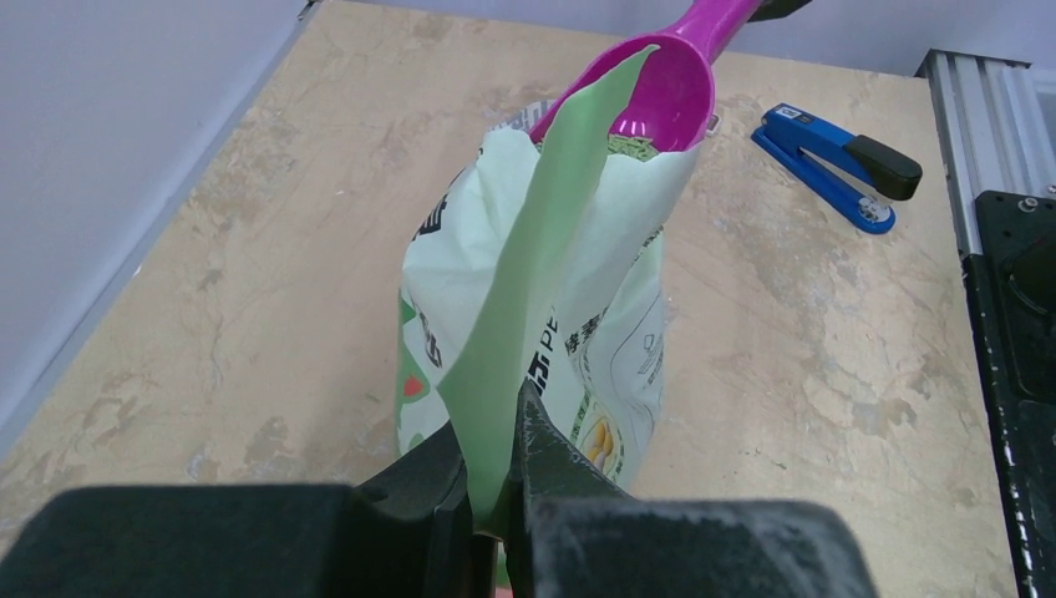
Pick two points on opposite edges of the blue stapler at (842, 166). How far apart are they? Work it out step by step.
Actual size ≈ 14.1 cm
Edges: (763, 115), (896, 200)
Size in pixels = √((896 - 763)² + (200 - 115)²) = 158 px
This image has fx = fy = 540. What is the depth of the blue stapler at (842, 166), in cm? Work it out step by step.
Distance = focal length · actual size / size in pixels = 540 · 14.1 / 158 = 48.2 cm
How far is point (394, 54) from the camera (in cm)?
60.5
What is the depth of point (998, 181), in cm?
49.7
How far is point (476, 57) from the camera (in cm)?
59.8
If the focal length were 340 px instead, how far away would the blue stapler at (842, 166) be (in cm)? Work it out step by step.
Distance = focal length · actual size / size in pixels = 340 · 14.1 / 158 = 30.3 cm
